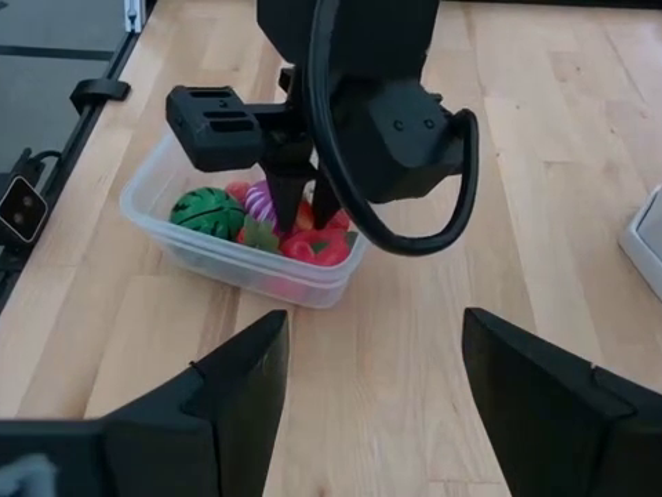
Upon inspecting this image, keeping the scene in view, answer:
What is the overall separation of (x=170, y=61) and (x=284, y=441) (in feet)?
1.459

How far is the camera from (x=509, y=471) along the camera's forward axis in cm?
8.3

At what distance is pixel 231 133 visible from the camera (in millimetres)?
208

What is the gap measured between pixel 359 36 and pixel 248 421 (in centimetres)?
18.0

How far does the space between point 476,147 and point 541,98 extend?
34.6cm

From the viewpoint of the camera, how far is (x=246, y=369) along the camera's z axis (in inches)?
2.86

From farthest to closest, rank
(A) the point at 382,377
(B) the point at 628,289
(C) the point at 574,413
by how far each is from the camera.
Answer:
(B) the point at 628,289
(A) the point at 382,377
(C) the point at 574,413

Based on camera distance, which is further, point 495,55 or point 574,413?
point 495,55

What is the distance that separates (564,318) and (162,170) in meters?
0.325

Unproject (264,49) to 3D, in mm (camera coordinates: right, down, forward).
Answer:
(-81, -241, 541)

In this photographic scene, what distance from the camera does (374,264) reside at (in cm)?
37.0

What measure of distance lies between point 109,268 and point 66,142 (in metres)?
0.168

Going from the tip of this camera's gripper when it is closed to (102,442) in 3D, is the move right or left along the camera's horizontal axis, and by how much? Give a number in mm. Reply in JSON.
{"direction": "left", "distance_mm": 29}

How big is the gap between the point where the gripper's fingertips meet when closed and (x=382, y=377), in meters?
0.221

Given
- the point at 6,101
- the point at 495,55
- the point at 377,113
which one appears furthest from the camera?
the point at 6,101

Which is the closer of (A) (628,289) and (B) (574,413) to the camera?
(B) (574,413)

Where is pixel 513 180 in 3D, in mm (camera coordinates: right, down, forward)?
(175, -65, 426)

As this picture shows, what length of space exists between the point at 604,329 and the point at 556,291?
0.043 meters

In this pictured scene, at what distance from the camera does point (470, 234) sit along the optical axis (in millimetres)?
389

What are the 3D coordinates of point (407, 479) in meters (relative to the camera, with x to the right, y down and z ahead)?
(0.048, 0.146, 0.279)

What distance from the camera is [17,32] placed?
1975mm

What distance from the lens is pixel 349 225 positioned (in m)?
0.367

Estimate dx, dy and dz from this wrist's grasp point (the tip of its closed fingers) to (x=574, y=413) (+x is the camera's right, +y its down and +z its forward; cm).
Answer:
(2.4, 0.5, -4.6)

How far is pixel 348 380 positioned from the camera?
1.032 feet

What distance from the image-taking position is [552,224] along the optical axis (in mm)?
397

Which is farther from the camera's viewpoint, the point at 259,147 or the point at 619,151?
the point at 619,151

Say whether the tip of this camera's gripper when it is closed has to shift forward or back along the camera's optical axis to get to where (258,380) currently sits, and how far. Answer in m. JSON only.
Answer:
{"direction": "back", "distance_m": 0.032}
